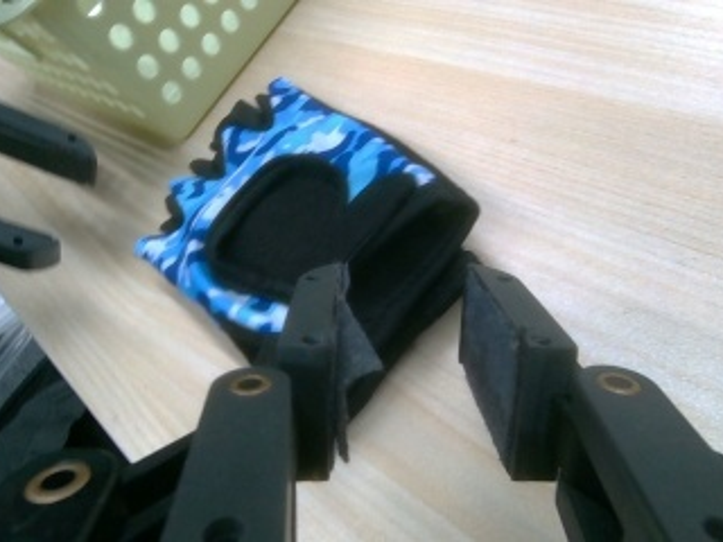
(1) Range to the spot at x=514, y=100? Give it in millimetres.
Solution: The camera is 176 millimeters from the spot at x=514, y=100.
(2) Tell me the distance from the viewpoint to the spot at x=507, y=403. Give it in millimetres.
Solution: 75 millimeters or so.
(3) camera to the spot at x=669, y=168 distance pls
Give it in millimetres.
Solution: Close to 144 millimeters.
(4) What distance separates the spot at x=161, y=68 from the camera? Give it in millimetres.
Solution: 214 millimeters, roughly.
